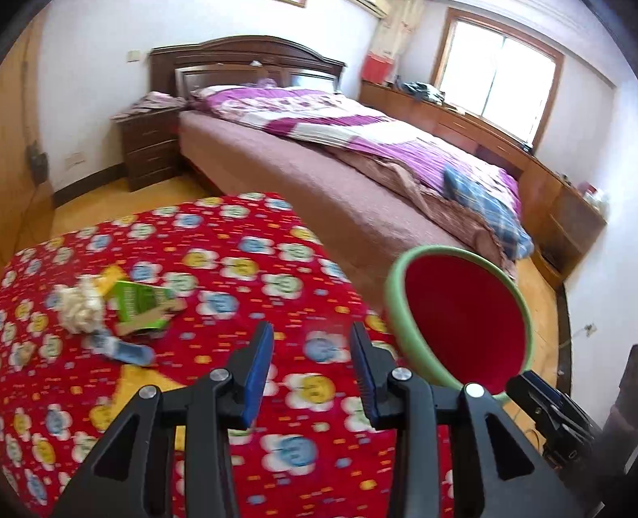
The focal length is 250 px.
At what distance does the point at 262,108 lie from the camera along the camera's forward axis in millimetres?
1282

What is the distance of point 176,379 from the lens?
0.557 ft

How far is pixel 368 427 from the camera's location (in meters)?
0.170

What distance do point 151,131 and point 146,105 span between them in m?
0.208

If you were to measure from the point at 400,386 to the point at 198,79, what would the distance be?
206.6cm

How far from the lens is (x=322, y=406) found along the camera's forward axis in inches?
7.10

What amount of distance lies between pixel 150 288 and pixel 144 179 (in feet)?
5.295

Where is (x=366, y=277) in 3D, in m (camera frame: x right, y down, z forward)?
(0.135, 0.051, 0.705)

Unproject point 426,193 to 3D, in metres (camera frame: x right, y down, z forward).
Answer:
(0.315, -0.194, 0.667)

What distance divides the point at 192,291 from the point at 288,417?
0.532 ft

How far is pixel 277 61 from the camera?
5.740 ft

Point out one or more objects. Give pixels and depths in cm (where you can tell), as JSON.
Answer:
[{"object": "crumpled white wad", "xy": [81, 305]}, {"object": "red smiley-flower cloth", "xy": [220, 255], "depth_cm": 28.8}, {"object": "green carton", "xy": [145, 305], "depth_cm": 20.1}, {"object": "blue wrapper", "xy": [122, 350], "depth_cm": 16.3}]

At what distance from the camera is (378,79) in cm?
257.5

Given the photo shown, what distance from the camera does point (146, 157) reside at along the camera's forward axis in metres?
1.245

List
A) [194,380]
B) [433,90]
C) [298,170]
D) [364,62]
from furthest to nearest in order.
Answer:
[364,62], [433,90], [298,170], [194,380]

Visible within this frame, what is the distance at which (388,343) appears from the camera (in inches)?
9.13

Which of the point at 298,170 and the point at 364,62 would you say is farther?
the point at 364,62

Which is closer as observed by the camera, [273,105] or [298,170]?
[298,170]
